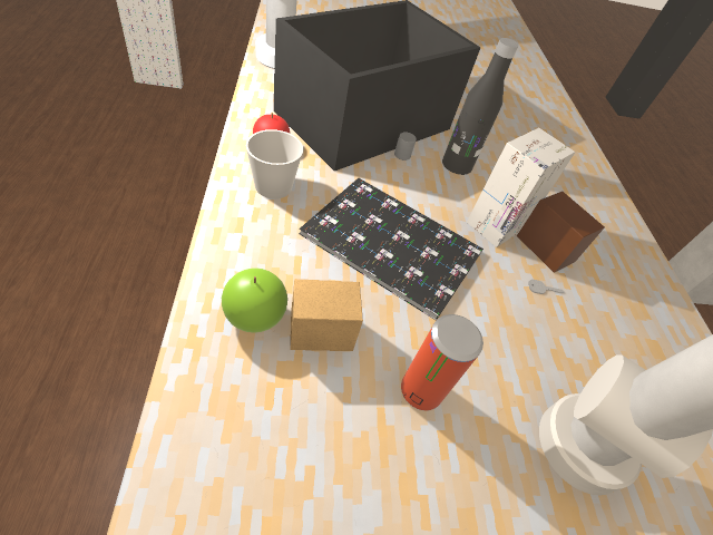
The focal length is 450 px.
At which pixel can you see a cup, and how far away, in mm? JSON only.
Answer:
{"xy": [274, 151], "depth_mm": 713}

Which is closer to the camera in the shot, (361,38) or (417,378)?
(417,378)

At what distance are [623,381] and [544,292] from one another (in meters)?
0.262

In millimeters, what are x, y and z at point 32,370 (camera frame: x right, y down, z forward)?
(-977, 311, 1345)

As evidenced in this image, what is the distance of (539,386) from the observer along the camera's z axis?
575mm

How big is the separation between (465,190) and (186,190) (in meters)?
1.470

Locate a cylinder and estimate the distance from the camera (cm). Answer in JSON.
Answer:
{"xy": [404, 146], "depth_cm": 80.7}

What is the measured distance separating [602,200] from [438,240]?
1.285ft

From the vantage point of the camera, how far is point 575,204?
2.272 feet

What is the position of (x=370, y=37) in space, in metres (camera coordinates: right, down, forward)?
(0.027, -0.450, 0.872)

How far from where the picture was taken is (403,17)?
889 millimetres

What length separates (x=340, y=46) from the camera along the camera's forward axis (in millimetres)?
841

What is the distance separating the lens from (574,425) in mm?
503

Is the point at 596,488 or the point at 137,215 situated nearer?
the point at 596,488

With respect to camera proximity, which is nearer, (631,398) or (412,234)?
(631,398)

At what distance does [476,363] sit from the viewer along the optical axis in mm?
580

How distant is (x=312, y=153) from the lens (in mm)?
799

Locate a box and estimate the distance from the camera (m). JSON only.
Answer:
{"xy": [518, 184], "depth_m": 0.643}

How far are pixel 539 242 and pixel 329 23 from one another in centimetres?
52.6

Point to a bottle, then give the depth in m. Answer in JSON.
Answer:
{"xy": [479, 112], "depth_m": 0.735}

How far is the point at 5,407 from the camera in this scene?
126.9 cm
